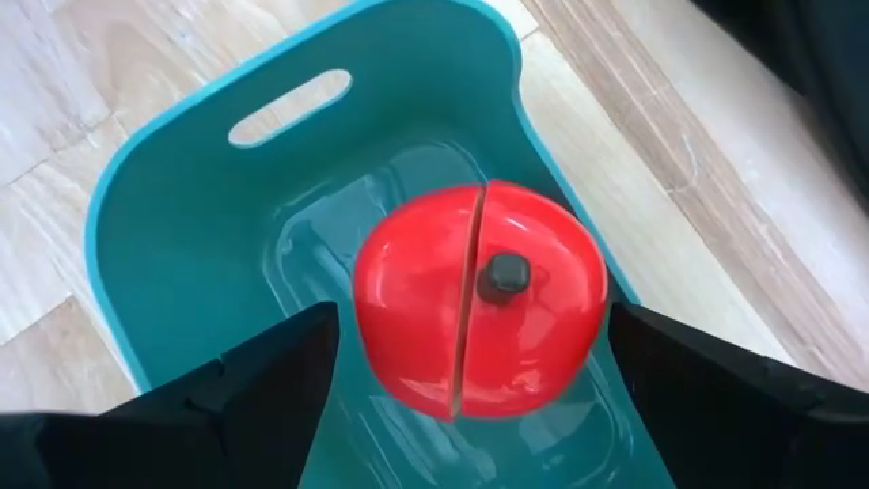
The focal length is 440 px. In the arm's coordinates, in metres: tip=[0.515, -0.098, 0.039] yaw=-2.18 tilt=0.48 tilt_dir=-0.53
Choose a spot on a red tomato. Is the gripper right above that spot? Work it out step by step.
Red tomato: at (474, 319)
Where the gripper would land: (478, 325)
Offset right in the image: about -0.003 m
Offset up in the image: about 0.002 m
Image right, in the arm's axes = (cos(yaw), sin(yaw)) = (cos(-2.18), sin(-2.18)) = (-0.572, -0.820)
Image up, in the arm's axes = (-sin(yaw), cos(yaw)) = (0.820, -0.572)
Move = offset right * image right + offset up * image up = -0.003 * (-0.572, -0.820) + 0.002 * (0.820, -0.572) = (0.003, 0.001) m
Goal = tip + move = (0.515, -0.098) + (0.003, 0.001) = (0.518, -0.097) m
Length of the move = sqrt(0.003^2 + 0.001^2) = 0.003 m
Lined up (within 0.02 m)? 0.003 < 0.02, so yes
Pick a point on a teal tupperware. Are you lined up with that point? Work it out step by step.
Teal tupperware: at (178, 232)
Where the gripper would land: (478, 325)
Offset right in the image: about -0.076 m
Offset up in the image: about 0.024 m
Image right, in the arm's axes = (cos(yaw), sin(yaw)) = (cos(-2.18), sin(-2.18)) = (-0.572, -0.820)
Image up, in the arm's axes = (-sin(yaw), cos(yaw)) = (0.820, -0.572)
Move = offset right * image right + offset up * image up = -0.076 * (-0.572, -0.820) + 0.024 * (0.820, -0.572) = (0.063, 0.049) m
Goal = tip + move = (0.515, -0.098) + (0.063, 0.049) = (0.578, -0.049) m
Length of the move = sqrt(0.063^2 + 0.049^2) = 0.080 m
Lined up (within 0.02 m)? 0.080 >= 0.02, so no
